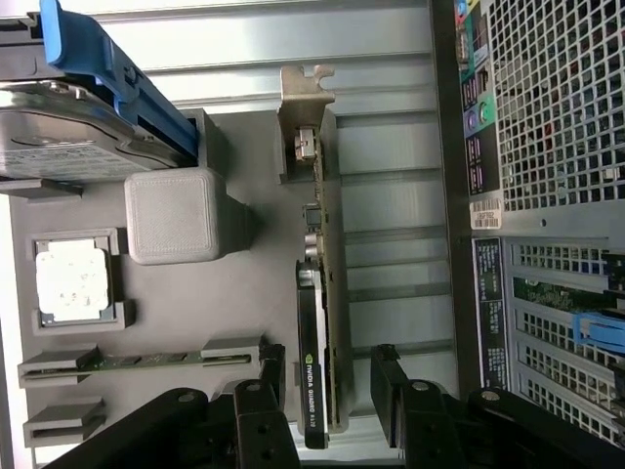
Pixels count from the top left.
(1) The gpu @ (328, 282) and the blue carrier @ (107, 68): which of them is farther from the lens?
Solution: The gpu is more distant.
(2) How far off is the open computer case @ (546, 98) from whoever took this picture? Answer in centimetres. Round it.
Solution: Its depth is about 17 cm.
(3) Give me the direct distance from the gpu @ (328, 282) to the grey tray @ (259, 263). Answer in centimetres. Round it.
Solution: They're about 9 cm apart.
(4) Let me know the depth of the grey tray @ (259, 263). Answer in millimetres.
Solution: 258 mm.
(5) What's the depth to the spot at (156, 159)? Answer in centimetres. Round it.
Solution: The camera is 19 cm from the spot at (156, 159).
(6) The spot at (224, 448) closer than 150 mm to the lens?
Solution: Yes
